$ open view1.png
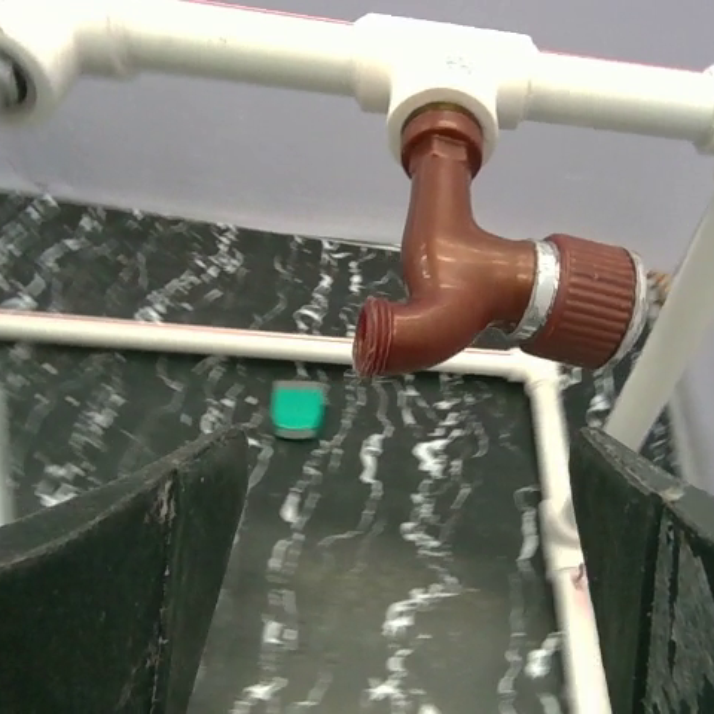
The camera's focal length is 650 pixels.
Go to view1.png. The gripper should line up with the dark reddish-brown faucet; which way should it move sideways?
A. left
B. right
B
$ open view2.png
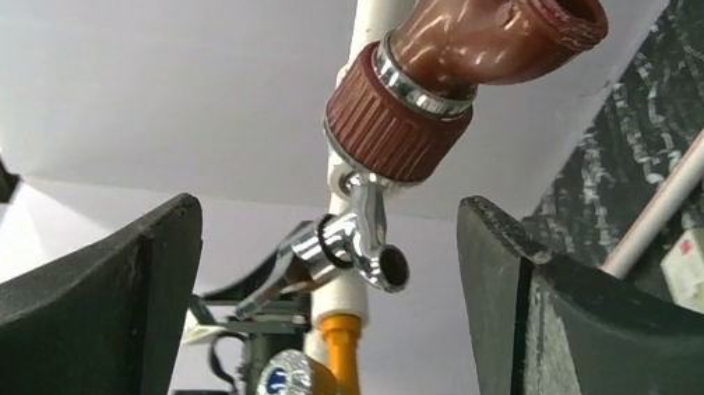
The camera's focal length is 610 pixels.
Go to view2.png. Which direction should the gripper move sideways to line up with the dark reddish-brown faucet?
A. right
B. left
A
